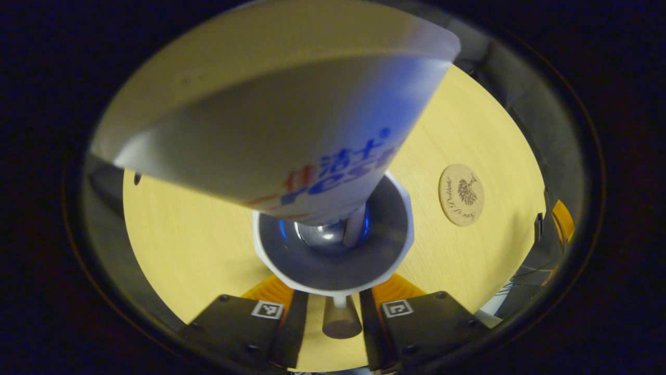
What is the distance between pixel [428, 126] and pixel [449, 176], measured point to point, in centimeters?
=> 10.6 centimeters
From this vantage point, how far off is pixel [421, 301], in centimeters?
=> 5.8 centimeters
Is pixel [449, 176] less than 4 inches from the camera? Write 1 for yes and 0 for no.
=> 0
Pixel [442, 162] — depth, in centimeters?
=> 22.1 centimeters
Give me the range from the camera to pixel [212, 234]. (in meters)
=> 0.197 meters
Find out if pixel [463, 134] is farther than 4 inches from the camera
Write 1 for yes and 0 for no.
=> 1
